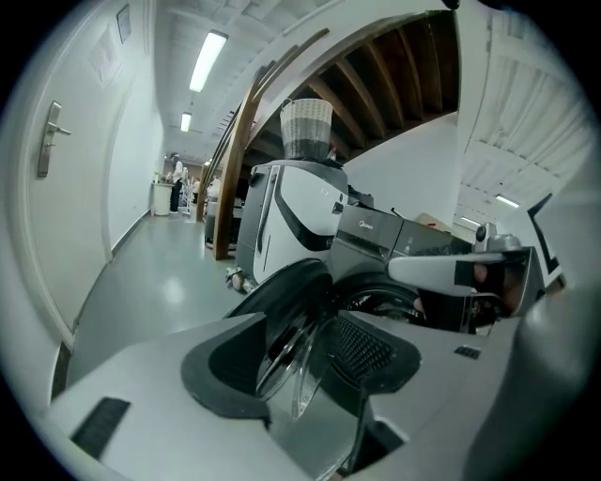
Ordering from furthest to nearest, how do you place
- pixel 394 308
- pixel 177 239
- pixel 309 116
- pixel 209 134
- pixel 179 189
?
pixel 209 134 → pixel 179 189 → pixel 177 239 → pixel 309 116 → pixel 394 308

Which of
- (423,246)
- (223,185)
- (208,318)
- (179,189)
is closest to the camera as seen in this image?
(423,246)

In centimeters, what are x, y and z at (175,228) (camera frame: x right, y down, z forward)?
(-223.7, -26.0, 206.3)

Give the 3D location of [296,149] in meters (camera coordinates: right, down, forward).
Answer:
(-0.023, -0.632, 0.858)

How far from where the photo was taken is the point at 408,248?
1.096 feet

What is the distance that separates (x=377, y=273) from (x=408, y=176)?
1.674 meters

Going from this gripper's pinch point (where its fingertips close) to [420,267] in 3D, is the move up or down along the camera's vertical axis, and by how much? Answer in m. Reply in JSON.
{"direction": "up", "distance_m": 0.034}

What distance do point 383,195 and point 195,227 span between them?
124.39 inches

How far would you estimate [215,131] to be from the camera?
285.1cm

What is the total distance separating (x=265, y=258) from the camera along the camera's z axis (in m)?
0.879

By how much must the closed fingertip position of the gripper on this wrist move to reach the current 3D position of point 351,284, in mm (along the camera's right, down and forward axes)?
(169, 87, 348)

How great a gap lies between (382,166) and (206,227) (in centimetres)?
242.2

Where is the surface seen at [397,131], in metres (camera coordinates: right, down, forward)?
(1.203, -1.381, 1.264)

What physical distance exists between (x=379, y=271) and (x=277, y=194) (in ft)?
2.201

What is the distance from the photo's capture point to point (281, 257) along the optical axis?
82.2 centimetres

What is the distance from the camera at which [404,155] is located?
1.319 meters

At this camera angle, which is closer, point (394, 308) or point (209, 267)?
point (394, 308)

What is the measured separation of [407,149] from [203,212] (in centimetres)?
380.6

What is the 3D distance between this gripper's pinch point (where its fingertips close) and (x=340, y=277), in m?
0.412

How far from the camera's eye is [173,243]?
5.198ft

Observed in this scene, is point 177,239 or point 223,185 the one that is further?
point 177,239

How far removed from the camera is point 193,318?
0.777 metres

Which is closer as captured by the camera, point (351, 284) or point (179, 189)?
point (351, 284)

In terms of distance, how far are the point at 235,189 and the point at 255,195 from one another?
659mm

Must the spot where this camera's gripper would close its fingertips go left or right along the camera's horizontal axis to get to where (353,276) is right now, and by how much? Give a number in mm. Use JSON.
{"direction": "right", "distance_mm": 173}

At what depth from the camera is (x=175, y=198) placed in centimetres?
271.6

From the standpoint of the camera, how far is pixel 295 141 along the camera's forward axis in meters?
0.843
